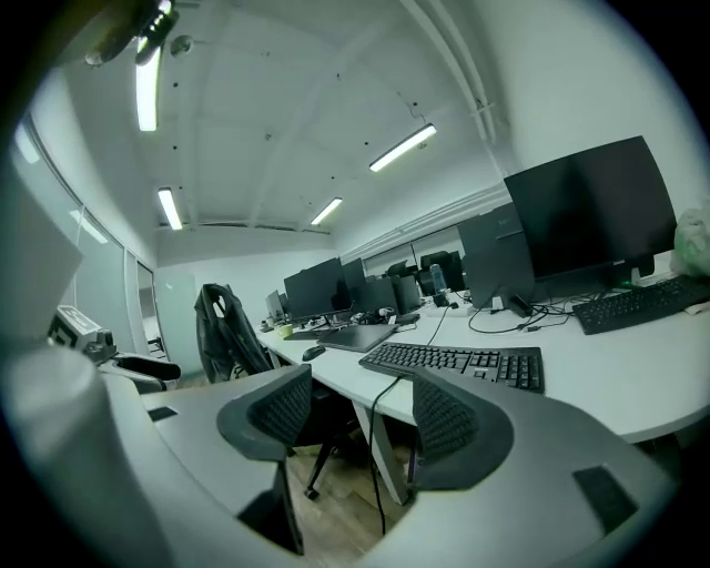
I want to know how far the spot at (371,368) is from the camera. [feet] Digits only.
1.4

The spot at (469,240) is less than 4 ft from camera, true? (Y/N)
Y

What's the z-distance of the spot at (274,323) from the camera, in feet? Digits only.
7.1

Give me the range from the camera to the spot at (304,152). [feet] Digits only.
7.7

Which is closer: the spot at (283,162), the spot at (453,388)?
spot at (453,388)

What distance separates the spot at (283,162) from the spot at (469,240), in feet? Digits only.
10.2

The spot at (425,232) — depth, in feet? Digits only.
11.1

